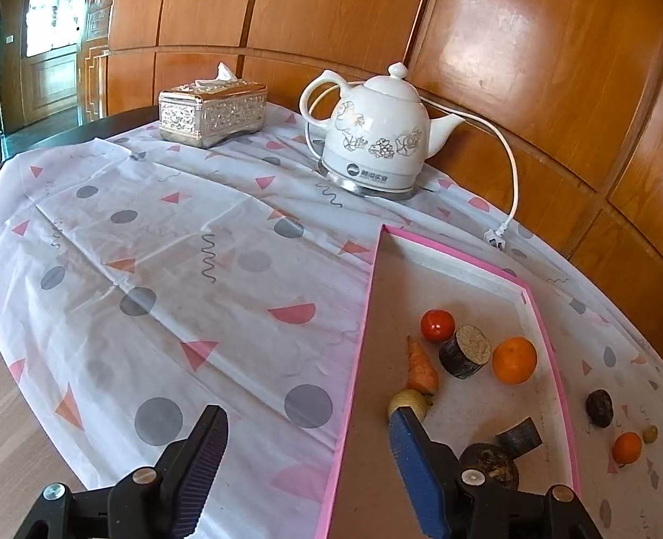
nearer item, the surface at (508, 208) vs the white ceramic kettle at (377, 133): The white ceramic kettle at (377, 133).
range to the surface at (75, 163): 38.5 cm.
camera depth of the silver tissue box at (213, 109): 44.9 cm.
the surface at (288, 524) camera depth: 13.0 cm.
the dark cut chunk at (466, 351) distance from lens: 22.1 cm.
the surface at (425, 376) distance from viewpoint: 20.1 cm.
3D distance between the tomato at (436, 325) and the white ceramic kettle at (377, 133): 26.9 cm.
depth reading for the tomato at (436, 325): 24.1 cm.
